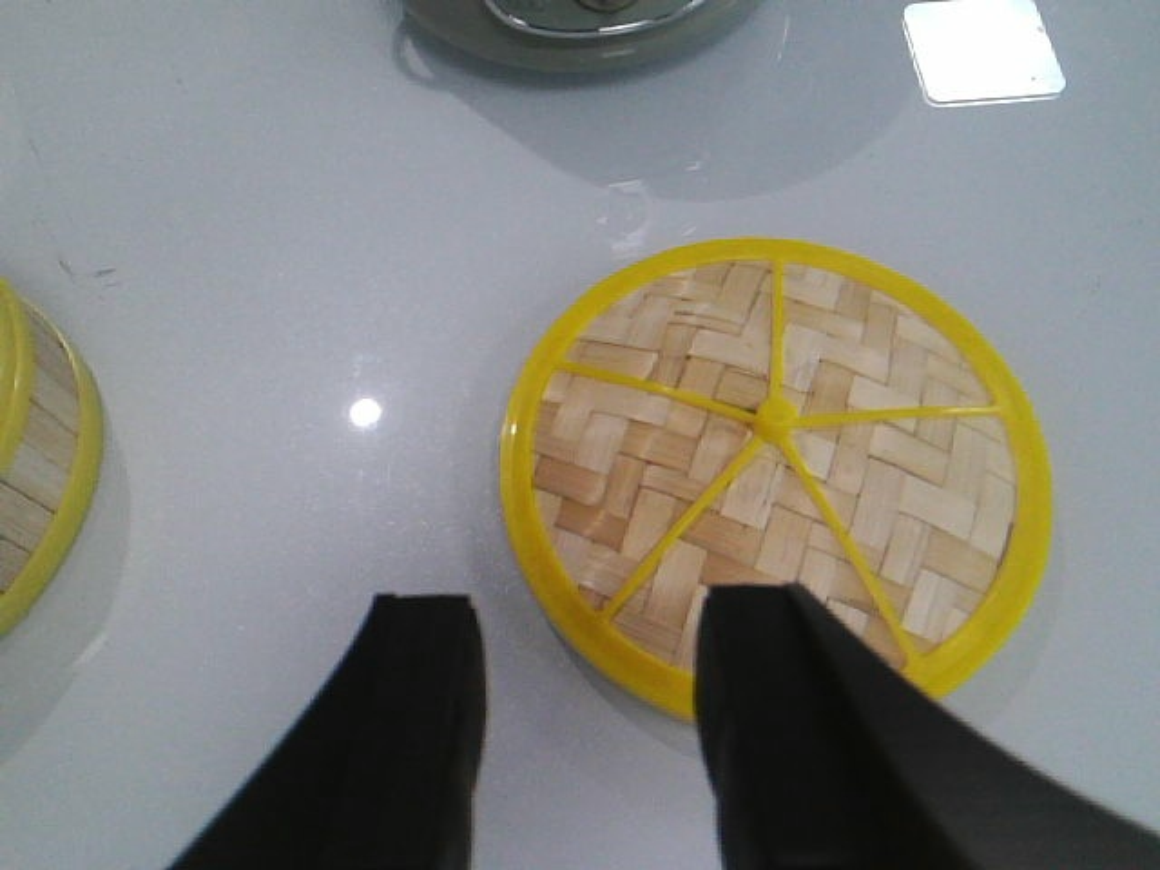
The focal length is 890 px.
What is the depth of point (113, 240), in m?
0.463
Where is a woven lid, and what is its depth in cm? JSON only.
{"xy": [751, 408], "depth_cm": 35.3}
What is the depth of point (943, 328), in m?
0.388
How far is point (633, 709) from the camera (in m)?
0.341
